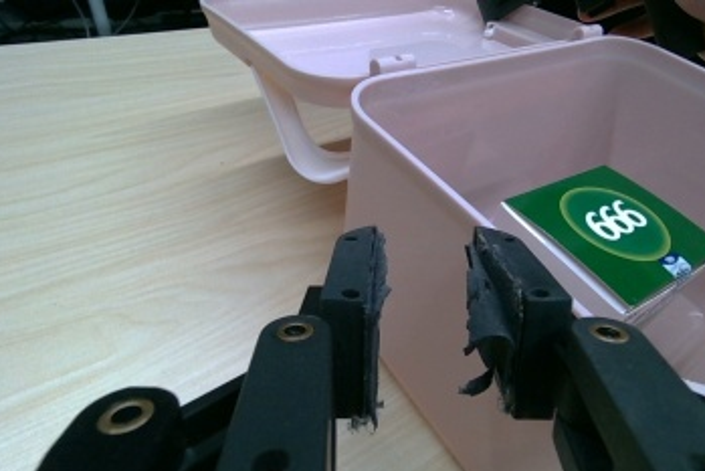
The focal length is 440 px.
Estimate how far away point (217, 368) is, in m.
0.22
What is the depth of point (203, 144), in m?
0.34
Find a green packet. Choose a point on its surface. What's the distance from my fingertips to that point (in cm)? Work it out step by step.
Where the fingertips would meet: pixel (425, 271), depth ≈ 11.4 cm
Green packet: pixel (639, 245), depth ≈ 20.3 cm
Forward = object depth - fingertip depth = 20.3 - 11.4 = 8.9 cm
Right of the fingertips ≈ 10.7 cm
Down from the fingertips ≈ -0.6 cm
Straight-line distance = sqrt(forward^2 + right^2 + down^2) = sqrt(8.9^2 + 10.7^2 + (-0.6)^2) = 13.9 cm
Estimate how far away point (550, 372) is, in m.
0.08
